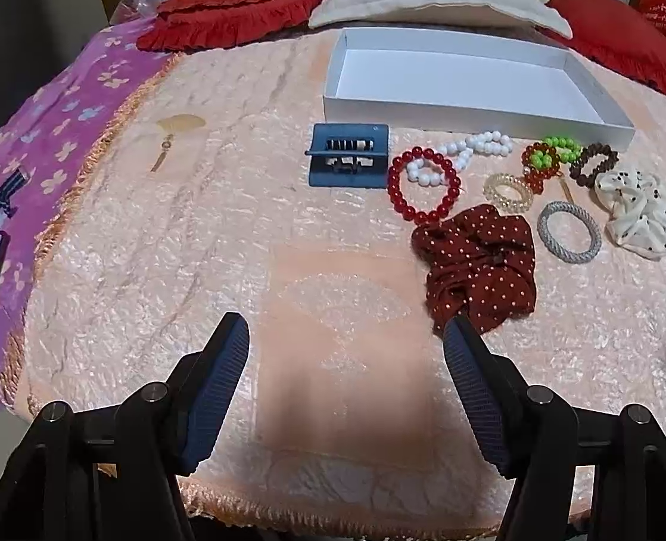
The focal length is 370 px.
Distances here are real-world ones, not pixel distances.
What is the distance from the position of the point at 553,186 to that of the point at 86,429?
0.34 m

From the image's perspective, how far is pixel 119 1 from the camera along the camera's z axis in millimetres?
973

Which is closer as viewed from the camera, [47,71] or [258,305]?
[258,305]

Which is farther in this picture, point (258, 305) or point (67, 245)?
point (67, 245)

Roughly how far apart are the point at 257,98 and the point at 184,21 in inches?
11.63

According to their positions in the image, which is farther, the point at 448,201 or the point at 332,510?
the point at 448,201

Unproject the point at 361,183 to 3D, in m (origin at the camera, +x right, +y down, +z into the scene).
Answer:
(0.022, -0.067, 0.280)

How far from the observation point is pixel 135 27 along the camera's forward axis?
0.63m

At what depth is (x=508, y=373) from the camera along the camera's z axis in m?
0.08

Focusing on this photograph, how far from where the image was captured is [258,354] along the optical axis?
20.8 cm

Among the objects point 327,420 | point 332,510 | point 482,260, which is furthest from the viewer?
point 482,260

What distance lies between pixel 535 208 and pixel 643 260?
10.7 cm

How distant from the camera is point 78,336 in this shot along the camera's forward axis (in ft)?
0.71

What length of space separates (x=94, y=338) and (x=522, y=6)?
2.200 ft

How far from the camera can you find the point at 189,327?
8.61 inches

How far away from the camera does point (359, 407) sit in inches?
7.35

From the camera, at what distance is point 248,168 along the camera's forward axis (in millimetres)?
302

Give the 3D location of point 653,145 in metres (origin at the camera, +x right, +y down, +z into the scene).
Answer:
(0.395, -0.142, 0.302)

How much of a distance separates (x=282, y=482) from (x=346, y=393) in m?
0.06

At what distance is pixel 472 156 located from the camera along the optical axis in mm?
296

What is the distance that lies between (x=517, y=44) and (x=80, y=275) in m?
0.58

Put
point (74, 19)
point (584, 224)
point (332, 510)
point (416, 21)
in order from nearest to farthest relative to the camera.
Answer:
point (332, 510)
point (584, 224)
point (416, 21)
point (74, 19)

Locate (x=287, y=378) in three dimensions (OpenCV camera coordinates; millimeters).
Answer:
(-25, 61, 198)
